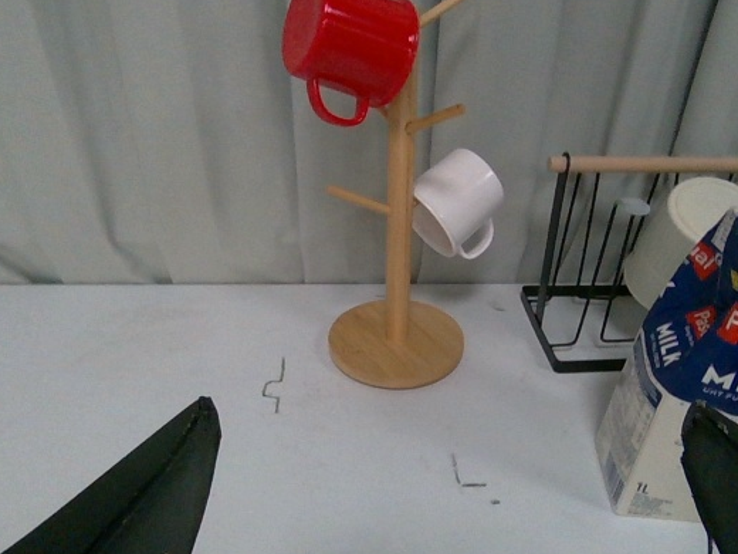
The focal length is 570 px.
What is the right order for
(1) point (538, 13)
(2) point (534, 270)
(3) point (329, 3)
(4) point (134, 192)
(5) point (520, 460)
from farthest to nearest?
(2) point (534, 270) → (4) point (134, 192) → (1) point (538, 13) → (5) point (520, 460) → (3) point (329, 3)

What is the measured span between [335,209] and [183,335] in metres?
0.192

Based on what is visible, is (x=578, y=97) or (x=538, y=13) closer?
(x=538, y=13)

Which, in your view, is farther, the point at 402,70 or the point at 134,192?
the point at 134,192

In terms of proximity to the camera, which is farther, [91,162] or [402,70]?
[91,162]

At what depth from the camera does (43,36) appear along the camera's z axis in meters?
0.464

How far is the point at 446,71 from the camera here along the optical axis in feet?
1.572

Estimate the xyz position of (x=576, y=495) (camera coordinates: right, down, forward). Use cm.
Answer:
(14.6, 15.2, 38.7)

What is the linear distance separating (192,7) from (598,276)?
0.476 metres

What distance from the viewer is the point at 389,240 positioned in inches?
18.49

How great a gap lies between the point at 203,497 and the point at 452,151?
434 mm

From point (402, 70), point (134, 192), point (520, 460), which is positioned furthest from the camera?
point (134, 192)

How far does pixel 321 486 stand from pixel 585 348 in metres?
0.284

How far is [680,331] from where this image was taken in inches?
13.13

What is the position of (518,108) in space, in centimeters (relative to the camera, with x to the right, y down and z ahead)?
(13.3, -14.9, 50.0)

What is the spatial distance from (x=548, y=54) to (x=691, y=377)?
0.300m

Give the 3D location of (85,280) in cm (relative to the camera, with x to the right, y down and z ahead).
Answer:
(-31.0, 0.4, 63.0)

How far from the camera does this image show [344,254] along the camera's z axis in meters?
0.602

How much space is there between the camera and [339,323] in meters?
0.547

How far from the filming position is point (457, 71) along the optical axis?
0.479 metres

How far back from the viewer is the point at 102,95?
0.506 m

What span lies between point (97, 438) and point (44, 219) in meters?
0.248

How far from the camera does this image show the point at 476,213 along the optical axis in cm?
47.0
